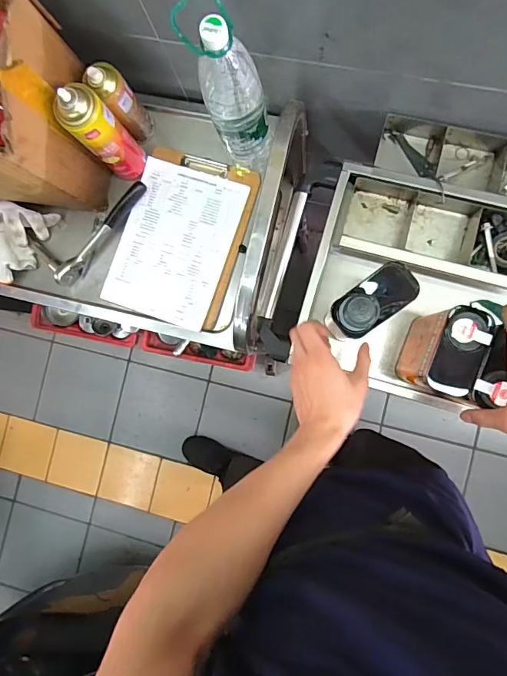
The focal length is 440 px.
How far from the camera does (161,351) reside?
134.8 cm

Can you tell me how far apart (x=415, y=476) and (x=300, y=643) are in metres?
0.364

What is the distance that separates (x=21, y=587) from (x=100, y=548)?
33.8 centimetres

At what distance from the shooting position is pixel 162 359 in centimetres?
159.8

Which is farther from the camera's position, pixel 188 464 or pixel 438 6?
pixel 188 464

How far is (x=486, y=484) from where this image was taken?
4.743 ft

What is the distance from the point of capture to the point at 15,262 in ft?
2.801

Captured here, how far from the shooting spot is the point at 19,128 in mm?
610

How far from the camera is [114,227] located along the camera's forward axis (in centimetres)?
84.9

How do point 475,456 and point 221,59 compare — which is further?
point 475,456

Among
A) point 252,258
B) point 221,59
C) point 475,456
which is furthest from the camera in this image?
point 475,456

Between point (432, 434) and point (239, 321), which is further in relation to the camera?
point (432, 434)

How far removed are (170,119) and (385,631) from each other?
869mm

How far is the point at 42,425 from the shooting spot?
5.335ft

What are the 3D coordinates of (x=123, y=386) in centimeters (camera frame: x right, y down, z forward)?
(-48.6, 18.2, 162.7)

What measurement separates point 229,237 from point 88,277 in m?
0.298

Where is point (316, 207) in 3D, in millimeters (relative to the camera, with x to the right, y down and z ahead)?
(106, -222, 740)

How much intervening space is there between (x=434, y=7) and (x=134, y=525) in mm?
1643

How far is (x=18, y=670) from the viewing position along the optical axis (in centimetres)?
118.8

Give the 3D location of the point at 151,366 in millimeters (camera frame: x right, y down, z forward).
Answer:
(-378, 104, 1619)

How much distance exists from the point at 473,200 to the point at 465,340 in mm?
270

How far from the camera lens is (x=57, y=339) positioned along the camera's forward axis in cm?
165.8

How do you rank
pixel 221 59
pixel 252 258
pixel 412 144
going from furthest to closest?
pixel 412 144 → pixel 252 258 → pixel 221 59
